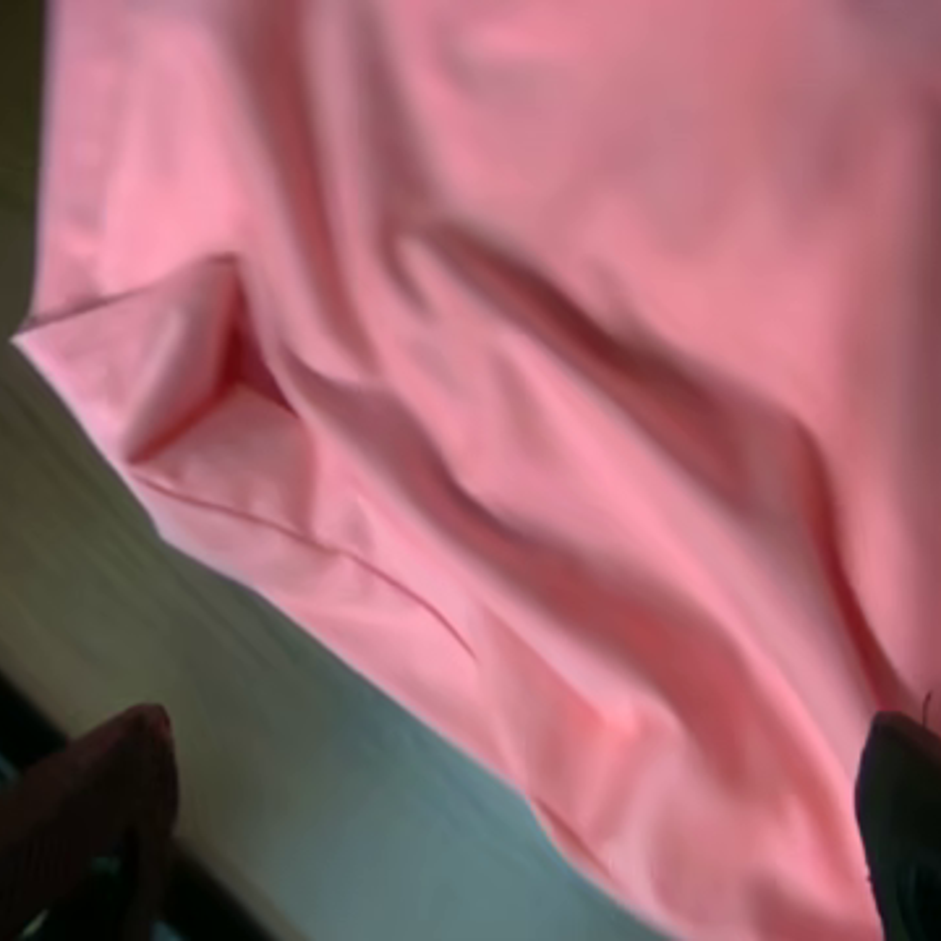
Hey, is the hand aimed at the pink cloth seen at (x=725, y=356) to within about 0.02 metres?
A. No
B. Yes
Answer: A
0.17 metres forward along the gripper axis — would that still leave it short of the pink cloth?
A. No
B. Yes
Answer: A
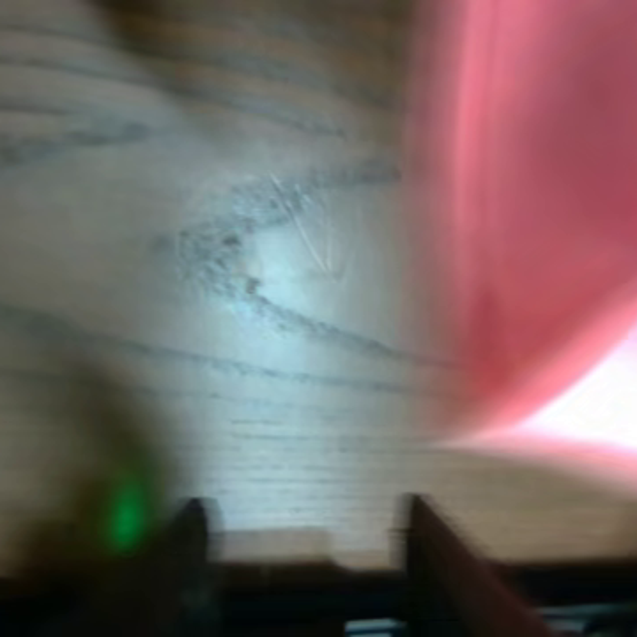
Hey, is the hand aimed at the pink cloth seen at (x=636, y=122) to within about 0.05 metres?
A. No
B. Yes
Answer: A
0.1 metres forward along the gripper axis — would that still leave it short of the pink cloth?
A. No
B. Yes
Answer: A
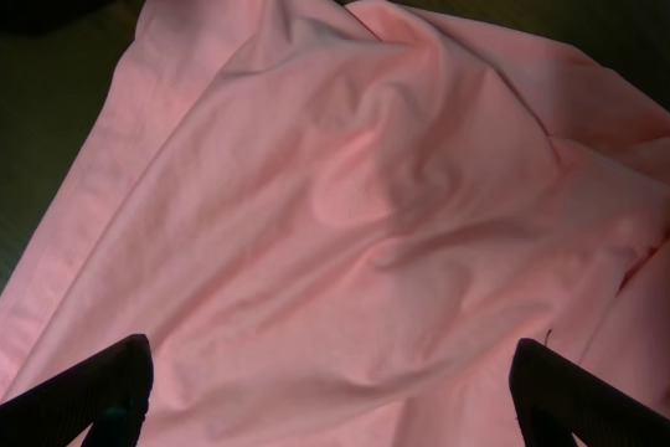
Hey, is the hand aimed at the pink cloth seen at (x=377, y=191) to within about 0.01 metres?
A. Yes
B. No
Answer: B
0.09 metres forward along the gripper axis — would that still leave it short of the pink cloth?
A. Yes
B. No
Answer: A
